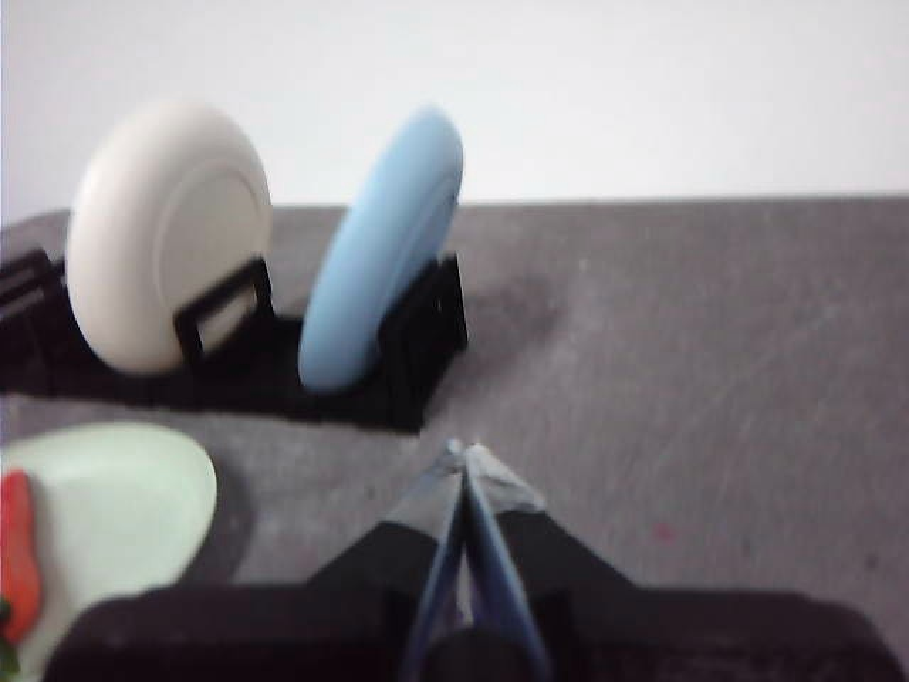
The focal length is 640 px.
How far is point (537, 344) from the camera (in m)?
0.502
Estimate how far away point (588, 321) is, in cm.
52.5
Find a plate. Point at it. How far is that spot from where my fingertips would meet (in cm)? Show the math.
Where the fingertips would meet: at (465, 462), depth ≈ 13.4 cm
Plate: at (172, 212), depth ≈ 39.7 cm
Ahead = object depth − fingertip depth = 39.7 − 13.4 = 26.3 cm
Right of the fingertips ≈ -18.1 cm
Down from the fingertips ≈ -10.4 cm
Straight-line distance = √(ahead² + right² + down²) = √(26.3² + (-18.1)² + (-10.4)²) = 33.6 cm
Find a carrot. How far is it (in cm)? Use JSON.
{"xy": [20, 581], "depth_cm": 30.0}
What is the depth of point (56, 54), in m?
0.860
